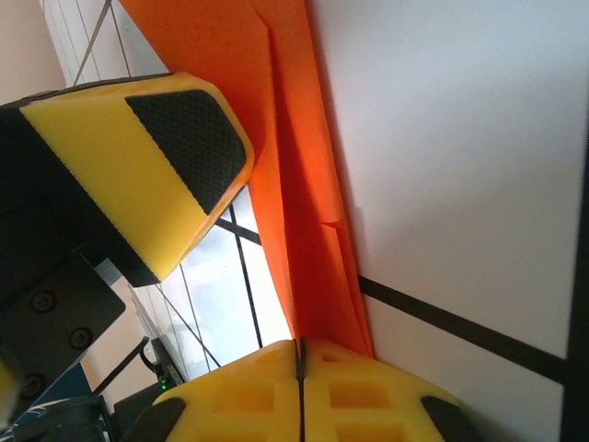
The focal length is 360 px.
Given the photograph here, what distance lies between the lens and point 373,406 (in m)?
0.07

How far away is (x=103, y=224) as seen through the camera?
85 millimetres

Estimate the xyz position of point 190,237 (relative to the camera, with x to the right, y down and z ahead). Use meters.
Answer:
(-0.025, 0.003, 0.088)

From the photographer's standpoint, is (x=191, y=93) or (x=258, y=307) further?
(x=258, y=307)

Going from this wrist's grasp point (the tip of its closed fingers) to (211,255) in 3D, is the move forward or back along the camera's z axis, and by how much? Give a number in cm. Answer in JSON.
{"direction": "forward", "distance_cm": 6.7}

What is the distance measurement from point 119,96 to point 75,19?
0.28 m

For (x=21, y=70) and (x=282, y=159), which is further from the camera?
(x=21, y=70)

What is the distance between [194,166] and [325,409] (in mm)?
53

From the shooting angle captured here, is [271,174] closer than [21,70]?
Yes

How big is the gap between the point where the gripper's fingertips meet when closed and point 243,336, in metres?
0.07

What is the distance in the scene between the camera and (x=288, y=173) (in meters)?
0.08

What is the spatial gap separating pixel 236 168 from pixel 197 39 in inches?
1.29

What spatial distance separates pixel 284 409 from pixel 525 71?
5.8 centimetres

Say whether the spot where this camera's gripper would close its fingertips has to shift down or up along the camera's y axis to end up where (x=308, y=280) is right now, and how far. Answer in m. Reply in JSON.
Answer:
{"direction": "up", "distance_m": 0.021}

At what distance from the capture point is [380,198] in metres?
0.06

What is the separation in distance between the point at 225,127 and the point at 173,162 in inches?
0.54

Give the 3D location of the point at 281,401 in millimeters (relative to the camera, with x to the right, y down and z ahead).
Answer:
(-2, 30, 62)

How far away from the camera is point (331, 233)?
7.6 cm

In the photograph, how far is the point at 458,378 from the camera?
0.06 m

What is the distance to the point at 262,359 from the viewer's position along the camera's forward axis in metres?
0.08

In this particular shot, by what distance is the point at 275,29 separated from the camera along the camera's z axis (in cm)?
6.9

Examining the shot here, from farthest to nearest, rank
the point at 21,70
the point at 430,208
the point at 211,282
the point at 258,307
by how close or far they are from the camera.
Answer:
the point at 21,70 → the point at 211,282 → the point at 258,307 → the point at 430,208

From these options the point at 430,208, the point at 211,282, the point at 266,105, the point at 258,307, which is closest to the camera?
the point at 430,208

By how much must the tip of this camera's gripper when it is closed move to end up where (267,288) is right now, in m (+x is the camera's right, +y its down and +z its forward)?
(-0.011, -0.014, 0.025)

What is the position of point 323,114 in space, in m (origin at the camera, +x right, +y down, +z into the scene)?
(0.005, -0.020, 0.067)

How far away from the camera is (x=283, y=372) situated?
7.2 centimetres
